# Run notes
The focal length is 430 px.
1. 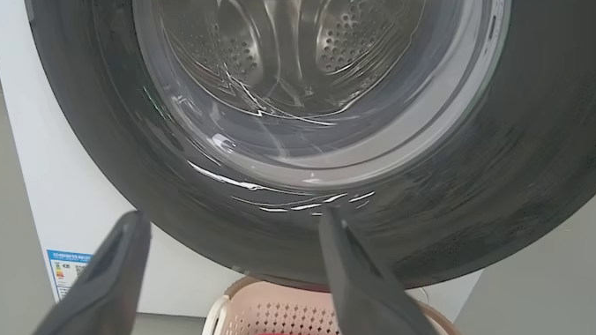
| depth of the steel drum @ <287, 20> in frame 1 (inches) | 17 |
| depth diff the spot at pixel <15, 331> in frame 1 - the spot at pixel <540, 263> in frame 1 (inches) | -13 |
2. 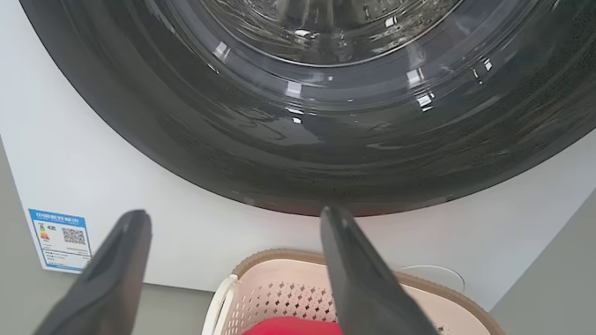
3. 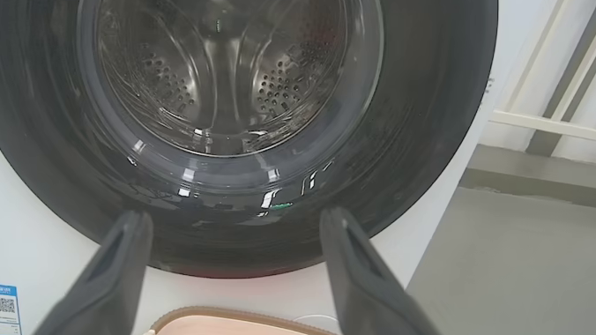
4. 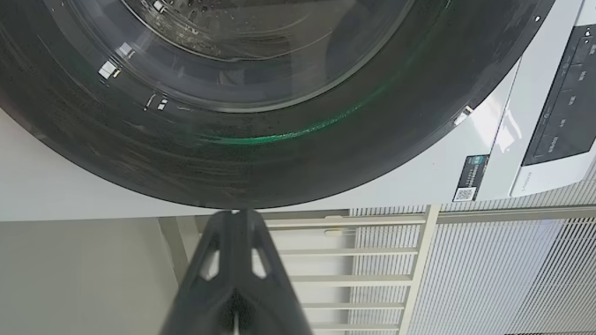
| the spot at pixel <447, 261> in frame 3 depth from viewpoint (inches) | 42 |
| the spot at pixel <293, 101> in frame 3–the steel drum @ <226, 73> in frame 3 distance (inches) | 3 |
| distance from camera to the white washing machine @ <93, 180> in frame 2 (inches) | 17 |
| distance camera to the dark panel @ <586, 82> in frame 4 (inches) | 18 |
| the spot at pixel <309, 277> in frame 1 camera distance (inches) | 17 |
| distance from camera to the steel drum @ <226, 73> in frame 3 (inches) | 18 |
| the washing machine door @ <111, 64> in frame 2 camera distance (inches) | 13 |
